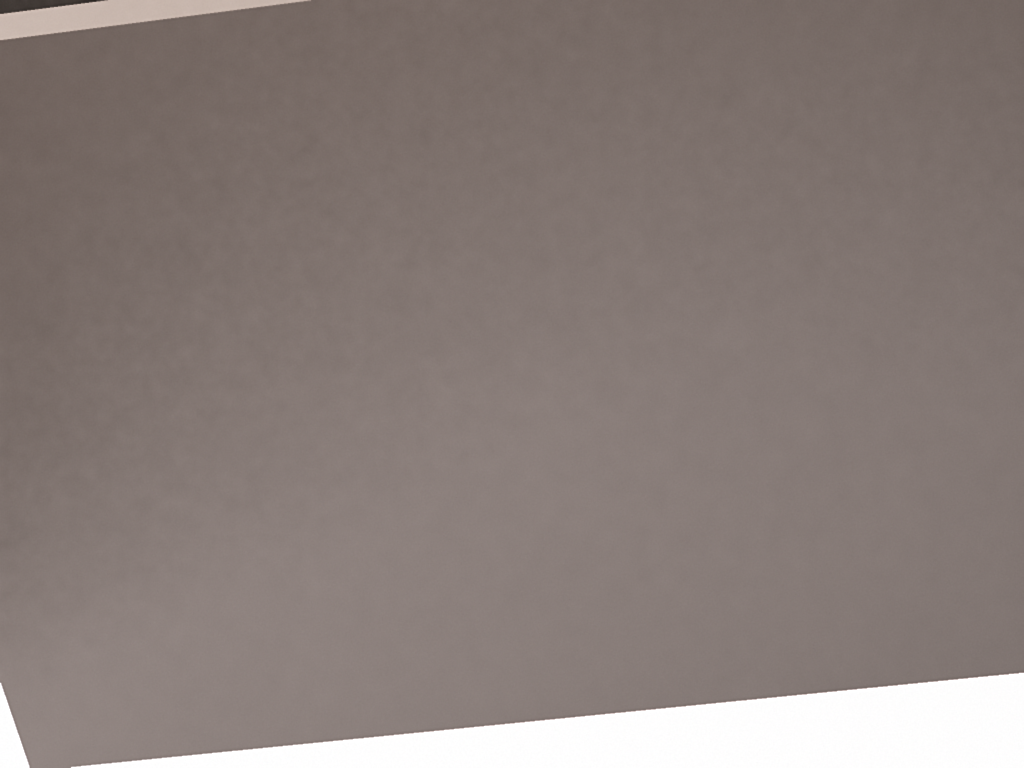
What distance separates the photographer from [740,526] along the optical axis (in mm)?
299

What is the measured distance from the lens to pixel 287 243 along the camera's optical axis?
10.87 inches

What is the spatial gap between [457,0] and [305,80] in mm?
22

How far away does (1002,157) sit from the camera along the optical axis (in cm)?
26.8

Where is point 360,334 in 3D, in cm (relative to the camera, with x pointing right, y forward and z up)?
(-2.1, 28.3, 0.7)

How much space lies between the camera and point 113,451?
0.29 meters

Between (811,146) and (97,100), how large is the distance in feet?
0.30

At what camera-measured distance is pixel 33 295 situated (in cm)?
28.1

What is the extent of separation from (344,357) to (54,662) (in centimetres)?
7.1

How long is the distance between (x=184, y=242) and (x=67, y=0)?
103 mm

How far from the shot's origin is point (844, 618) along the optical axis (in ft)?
1.01

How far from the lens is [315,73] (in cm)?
26.3

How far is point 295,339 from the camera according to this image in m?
0.28

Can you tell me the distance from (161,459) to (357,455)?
28 millimetres

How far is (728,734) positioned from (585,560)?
0.116 feet

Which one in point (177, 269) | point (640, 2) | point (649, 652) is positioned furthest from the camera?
point (649, 652)

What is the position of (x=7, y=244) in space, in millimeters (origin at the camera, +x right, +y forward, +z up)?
(-68, 277, 19)

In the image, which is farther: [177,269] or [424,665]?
[424,665]

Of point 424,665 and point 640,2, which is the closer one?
point 640,2

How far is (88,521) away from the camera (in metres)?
0.30

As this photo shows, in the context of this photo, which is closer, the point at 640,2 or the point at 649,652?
the point at 640,2

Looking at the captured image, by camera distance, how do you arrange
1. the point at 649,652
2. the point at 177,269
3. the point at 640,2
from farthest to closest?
the point at 649,652, the point at 177,269, the point at 640,2

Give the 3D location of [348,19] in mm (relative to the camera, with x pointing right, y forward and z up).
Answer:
(-21, 259, 46)
